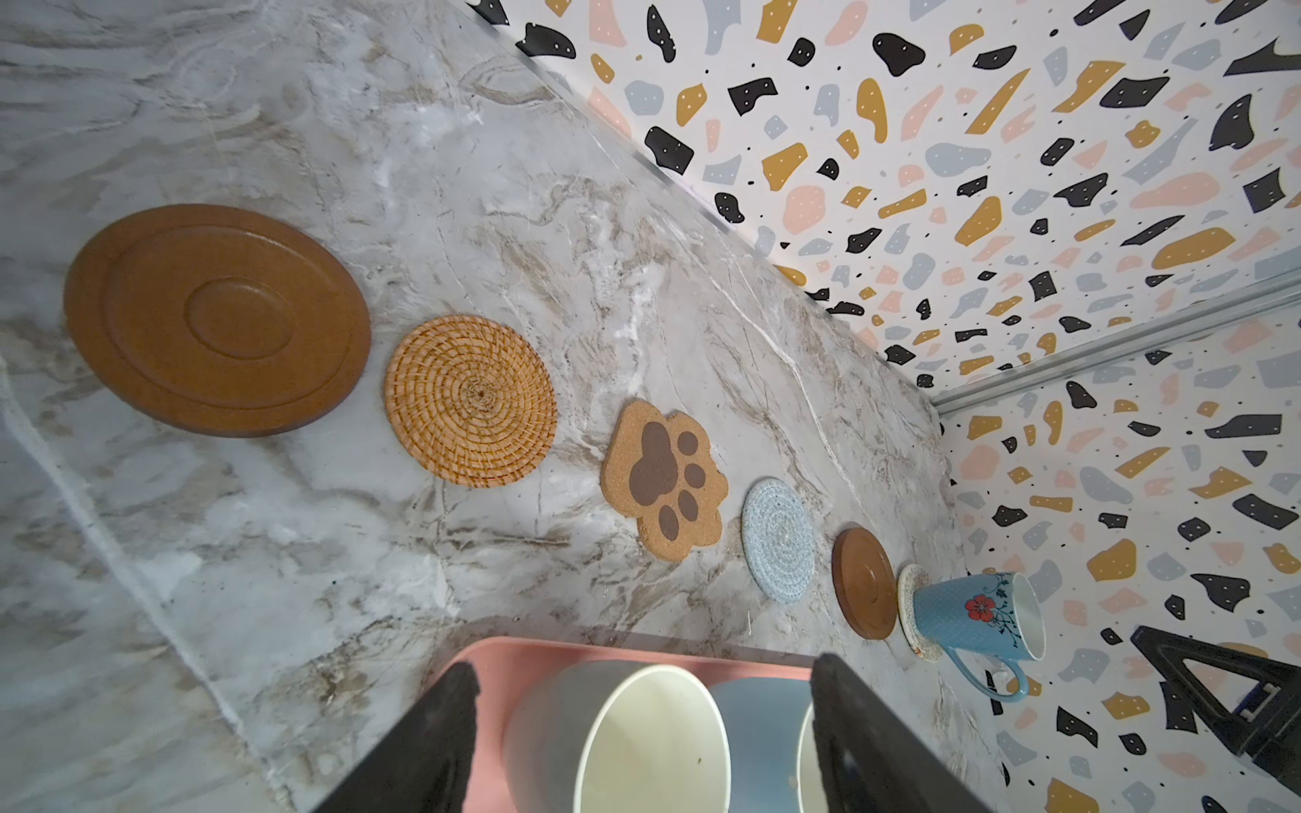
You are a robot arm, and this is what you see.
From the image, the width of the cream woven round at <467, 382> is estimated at 10 cm.
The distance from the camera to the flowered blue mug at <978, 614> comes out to 48 cm.
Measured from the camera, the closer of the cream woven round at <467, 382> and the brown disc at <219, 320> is the brown disc.
